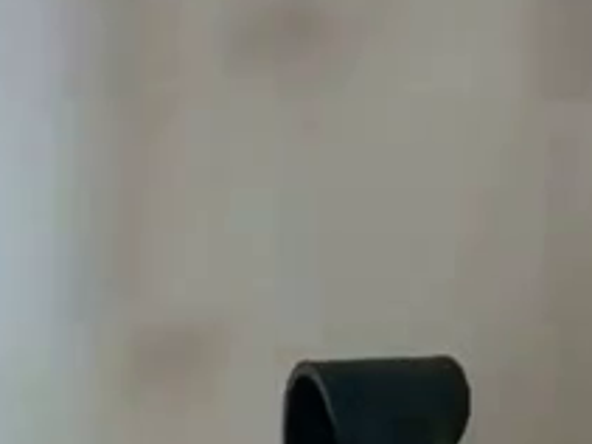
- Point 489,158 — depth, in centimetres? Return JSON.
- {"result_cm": 18.5}
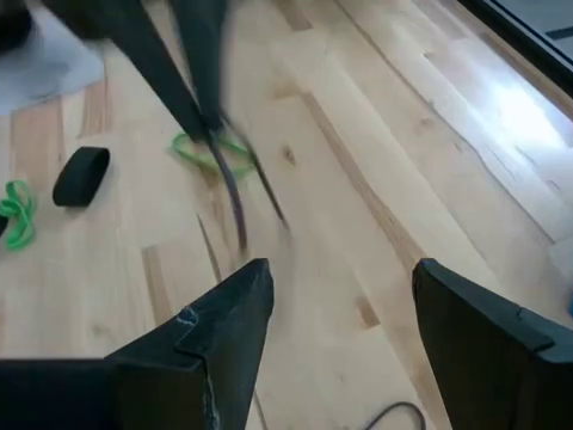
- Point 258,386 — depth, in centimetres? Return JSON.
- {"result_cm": 22.5}
